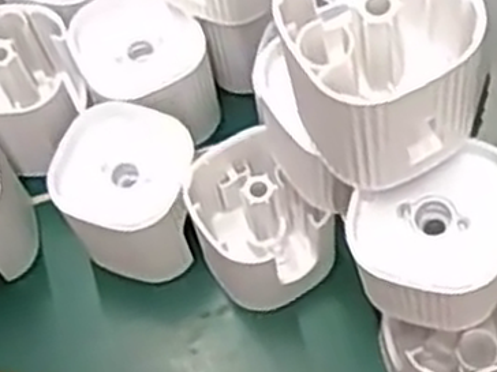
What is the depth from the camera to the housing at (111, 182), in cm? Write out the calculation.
Edges: (124, 102), (125, 278)
Physical span across the view ≈ 7.6 cm
Span in pixels = sqrt((125 - 124)^2 + (278 - 102)^2) = 176 px
Focal length ≈ 1010 px
Depth = focal length * physical span / span in pixels = 1010 * 7.6 / 176 = 43.6 cm
